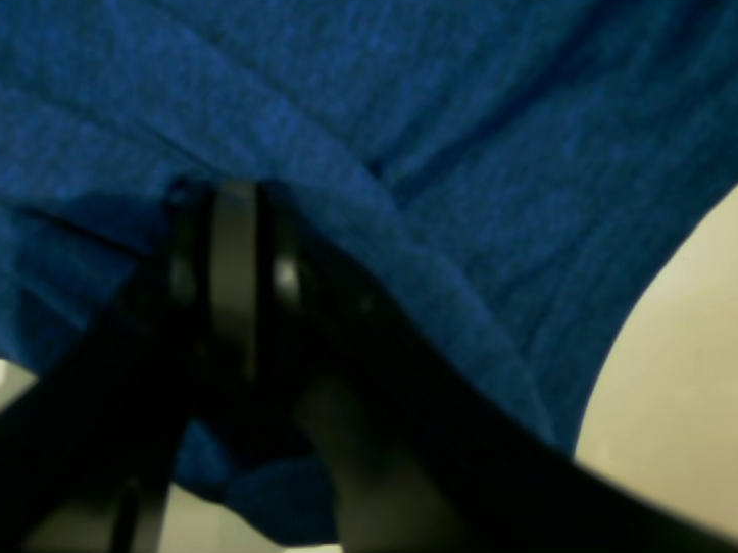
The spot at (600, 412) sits 15.8 centimeters from the camera.
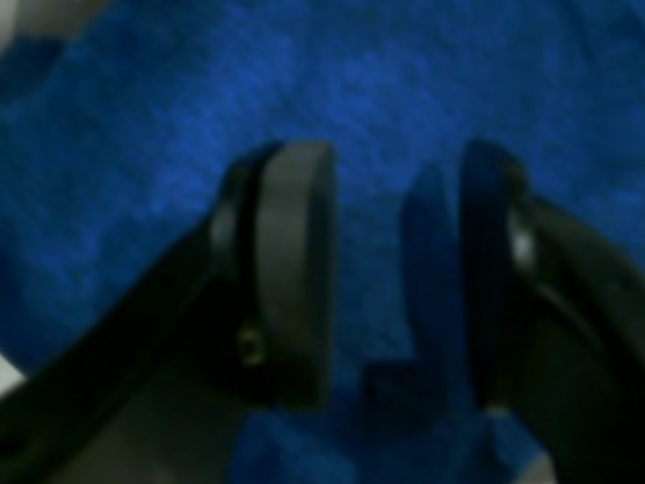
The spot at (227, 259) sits 8.8 centimeters from the camera.
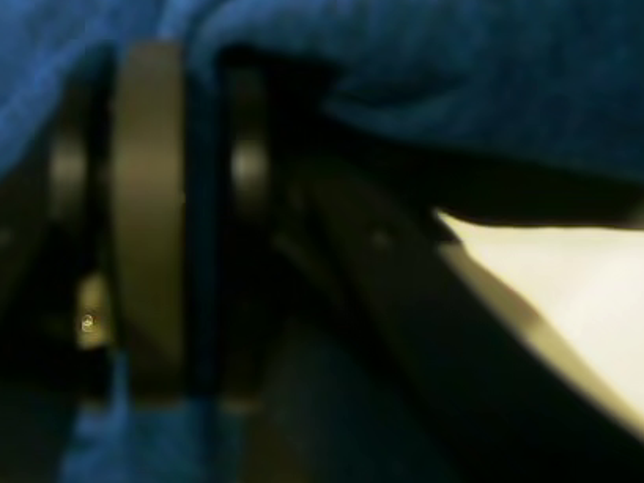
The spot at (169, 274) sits 8.9 centimeters from the camera.
